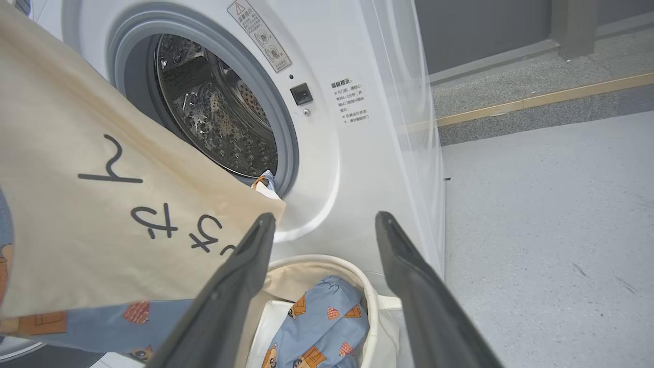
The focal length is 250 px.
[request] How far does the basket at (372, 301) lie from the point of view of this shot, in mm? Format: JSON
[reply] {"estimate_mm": 353}
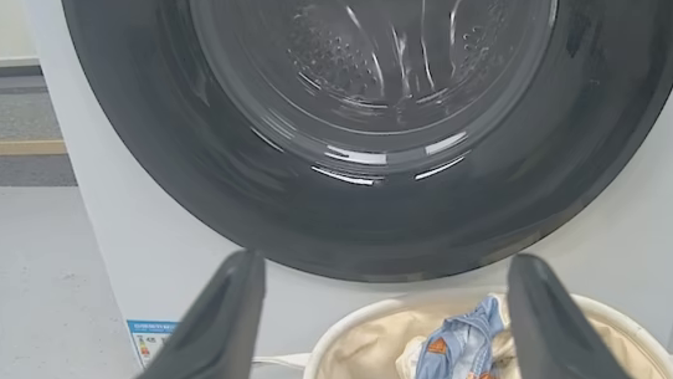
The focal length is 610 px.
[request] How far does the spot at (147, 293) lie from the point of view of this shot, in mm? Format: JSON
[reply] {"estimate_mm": 700}
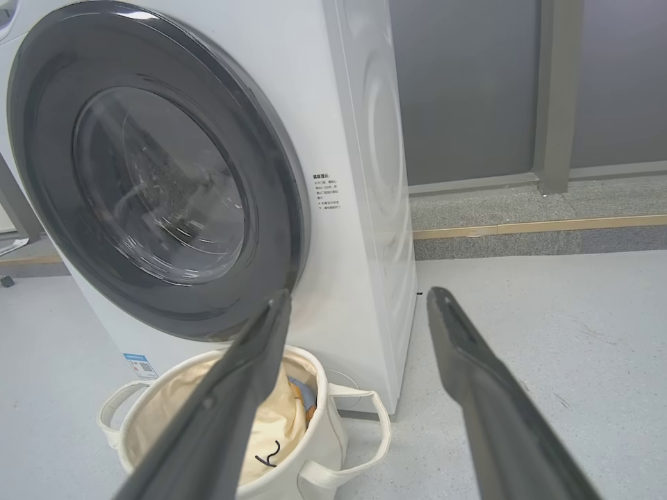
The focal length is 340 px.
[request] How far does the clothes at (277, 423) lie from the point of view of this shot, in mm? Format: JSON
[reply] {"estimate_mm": 488}
